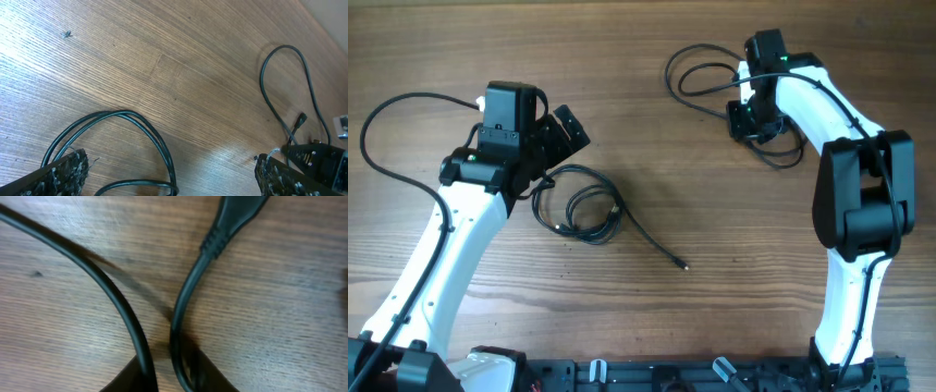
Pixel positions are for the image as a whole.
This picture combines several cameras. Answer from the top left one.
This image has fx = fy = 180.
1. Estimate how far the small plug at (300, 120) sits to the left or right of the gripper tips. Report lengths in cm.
28.5 cm right
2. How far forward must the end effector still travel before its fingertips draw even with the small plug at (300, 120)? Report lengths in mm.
261 mm
